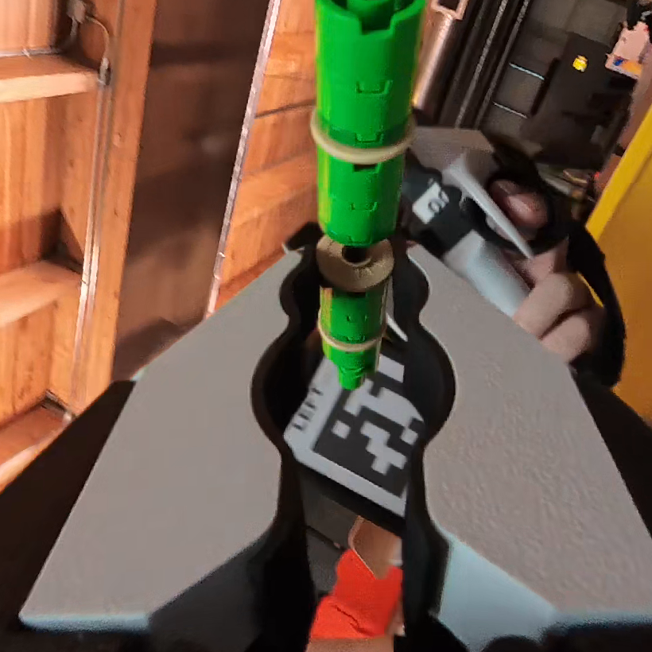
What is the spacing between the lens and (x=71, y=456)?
0.084m

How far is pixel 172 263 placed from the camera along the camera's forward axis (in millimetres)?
3805

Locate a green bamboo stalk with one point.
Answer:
(365, 104)

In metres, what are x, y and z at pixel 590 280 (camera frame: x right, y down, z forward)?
(0.127, -0.023, 0.299)

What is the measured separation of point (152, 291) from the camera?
3.958 meters

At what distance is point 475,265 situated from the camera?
1.007ft

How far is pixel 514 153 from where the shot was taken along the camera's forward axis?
0.908 feet

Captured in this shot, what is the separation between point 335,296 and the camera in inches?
5.56

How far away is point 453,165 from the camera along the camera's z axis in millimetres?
243

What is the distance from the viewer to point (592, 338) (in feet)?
0.939

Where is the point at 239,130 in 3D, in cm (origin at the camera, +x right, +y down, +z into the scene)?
(-43.1, -100.8, 323.6)
